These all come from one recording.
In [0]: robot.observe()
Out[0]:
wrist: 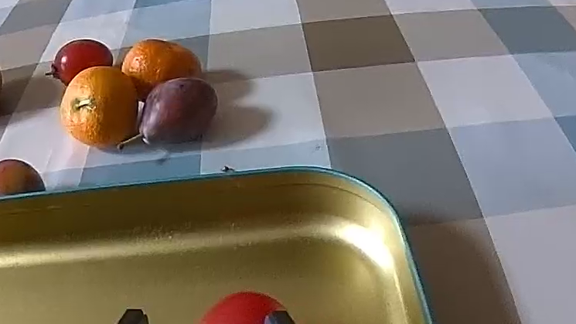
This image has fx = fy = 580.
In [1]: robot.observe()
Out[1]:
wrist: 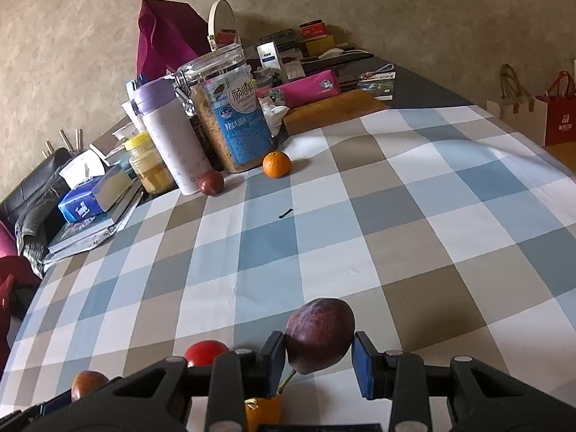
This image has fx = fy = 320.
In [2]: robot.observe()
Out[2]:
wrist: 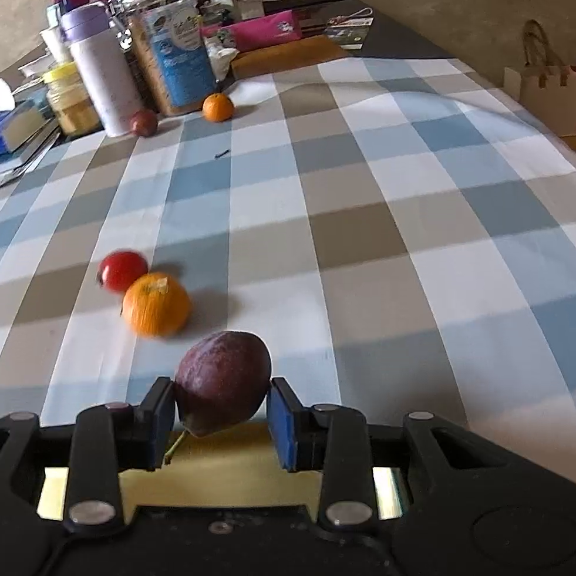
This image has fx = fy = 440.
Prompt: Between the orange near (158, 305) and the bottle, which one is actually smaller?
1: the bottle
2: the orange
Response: 2

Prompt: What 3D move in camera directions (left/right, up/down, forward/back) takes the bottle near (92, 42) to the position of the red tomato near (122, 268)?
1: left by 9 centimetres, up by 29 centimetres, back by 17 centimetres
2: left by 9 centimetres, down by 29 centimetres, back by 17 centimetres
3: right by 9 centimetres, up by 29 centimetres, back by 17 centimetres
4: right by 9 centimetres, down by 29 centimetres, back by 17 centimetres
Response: 4

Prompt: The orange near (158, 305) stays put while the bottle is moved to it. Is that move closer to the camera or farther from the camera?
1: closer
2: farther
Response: 1

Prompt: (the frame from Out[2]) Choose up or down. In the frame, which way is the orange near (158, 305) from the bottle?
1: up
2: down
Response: 2

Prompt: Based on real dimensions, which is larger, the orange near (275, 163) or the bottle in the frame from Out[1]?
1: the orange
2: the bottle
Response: 2

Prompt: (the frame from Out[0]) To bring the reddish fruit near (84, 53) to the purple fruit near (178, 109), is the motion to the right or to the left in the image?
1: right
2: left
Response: 1

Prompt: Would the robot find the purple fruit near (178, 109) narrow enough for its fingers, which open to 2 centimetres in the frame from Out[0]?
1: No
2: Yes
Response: 1

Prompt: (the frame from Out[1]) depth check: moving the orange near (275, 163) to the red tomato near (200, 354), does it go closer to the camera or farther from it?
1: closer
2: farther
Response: 1

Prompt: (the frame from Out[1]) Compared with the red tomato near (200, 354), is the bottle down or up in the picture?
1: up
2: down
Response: 1

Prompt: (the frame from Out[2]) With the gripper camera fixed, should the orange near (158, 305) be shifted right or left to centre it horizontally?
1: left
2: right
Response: 2

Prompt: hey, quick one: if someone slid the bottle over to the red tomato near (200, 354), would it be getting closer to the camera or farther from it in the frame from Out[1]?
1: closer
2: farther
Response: 1

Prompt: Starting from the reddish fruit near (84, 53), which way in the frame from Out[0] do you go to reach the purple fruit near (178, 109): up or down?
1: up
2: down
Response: 2

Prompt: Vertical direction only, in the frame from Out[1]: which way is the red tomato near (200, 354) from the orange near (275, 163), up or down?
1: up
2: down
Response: 2

